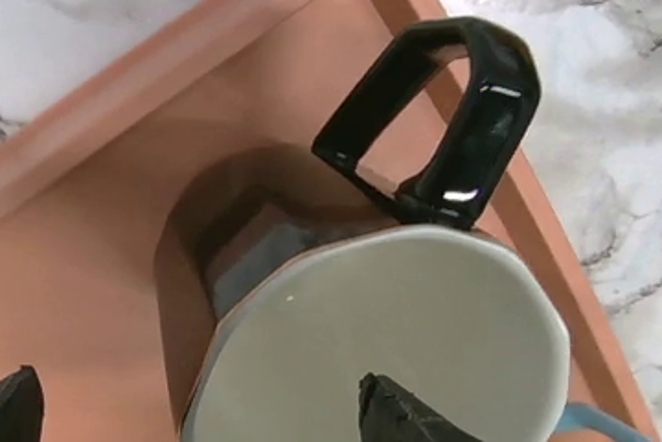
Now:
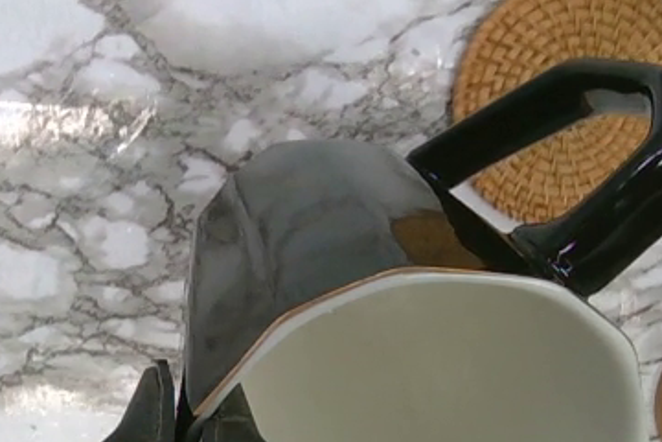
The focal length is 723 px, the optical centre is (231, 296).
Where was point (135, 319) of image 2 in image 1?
out of view
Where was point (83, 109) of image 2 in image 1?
out of view
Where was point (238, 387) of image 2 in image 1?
moved
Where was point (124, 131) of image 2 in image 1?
out of view
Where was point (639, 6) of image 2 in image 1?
out of view
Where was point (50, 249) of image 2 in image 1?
out of view
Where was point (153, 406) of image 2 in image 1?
on the gripper
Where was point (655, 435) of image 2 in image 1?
out of view
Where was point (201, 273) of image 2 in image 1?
moved
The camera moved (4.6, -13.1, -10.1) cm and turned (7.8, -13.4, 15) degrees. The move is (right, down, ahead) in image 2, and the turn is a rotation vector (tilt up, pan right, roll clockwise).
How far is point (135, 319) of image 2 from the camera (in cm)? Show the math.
In image 1: out of view, so can't triangulate
Depth by eye ≈ 32.2 cm
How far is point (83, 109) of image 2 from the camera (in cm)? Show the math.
In image 1: out of view, so can't triangulate
Depth by eye ≈ 29.8 cm
